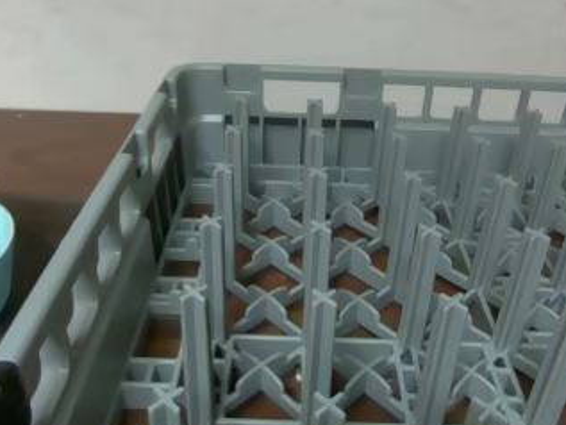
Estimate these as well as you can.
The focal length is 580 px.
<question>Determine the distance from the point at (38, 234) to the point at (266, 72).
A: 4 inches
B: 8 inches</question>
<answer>B</answer>
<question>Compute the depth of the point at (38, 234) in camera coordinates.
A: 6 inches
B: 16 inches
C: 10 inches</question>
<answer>B</answer>
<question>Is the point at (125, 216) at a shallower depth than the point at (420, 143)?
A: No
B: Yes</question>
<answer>B</answer>
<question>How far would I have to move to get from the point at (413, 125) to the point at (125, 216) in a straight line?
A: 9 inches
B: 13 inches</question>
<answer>A</answer>
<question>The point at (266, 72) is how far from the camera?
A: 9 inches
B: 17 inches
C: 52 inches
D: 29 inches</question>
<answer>B</answer>
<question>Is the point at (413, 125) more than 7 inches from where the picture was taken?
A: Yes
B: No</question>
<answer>A</answer>
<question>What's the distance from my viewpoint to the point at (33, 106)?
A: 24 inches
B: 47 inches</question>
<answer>A</answer>
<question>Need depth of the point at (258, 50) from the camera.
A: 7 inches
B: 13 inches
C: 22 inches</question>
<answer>C</answer>
